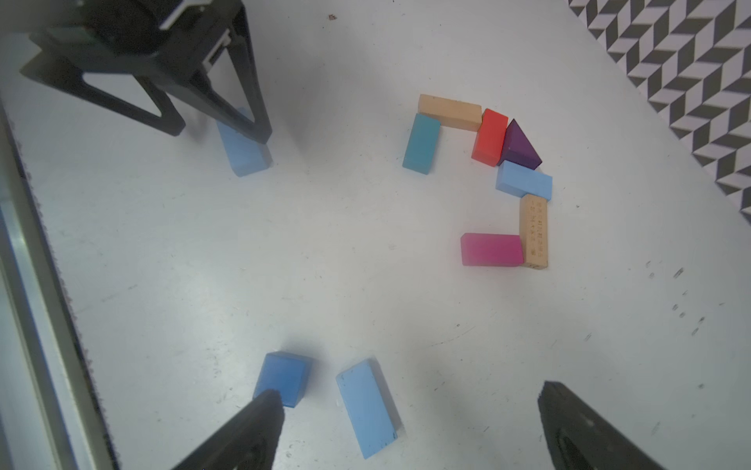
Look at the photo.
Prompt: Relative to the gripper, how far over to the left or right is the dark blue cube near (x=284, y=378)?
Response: Left 0.074 metres.

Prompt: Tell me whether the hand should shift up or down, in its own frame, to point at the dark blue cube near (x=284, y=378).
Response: Down.

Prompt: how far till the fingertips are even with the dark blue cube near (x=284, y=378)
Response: 0.066 metres.

